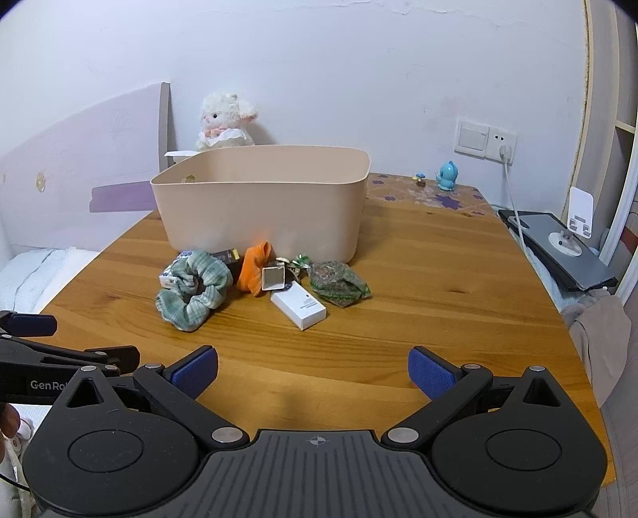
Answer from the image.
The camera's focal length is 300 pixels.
The green wrapped packet: how long? Tell me briefly. Answer: Lengthwise, the green wrapped packet comes in at around 6.8 cm.
Tell me the width of the green wrapped packet in the real world. Tell me briefly. Answer: To grasp the green wrapped packet, the gripper must open about 4.8 cm.
How far back from the lens is the green wrapped packet? Tell me briefly. Answer: The depth of the green wrapped packet is 32.1 cm.
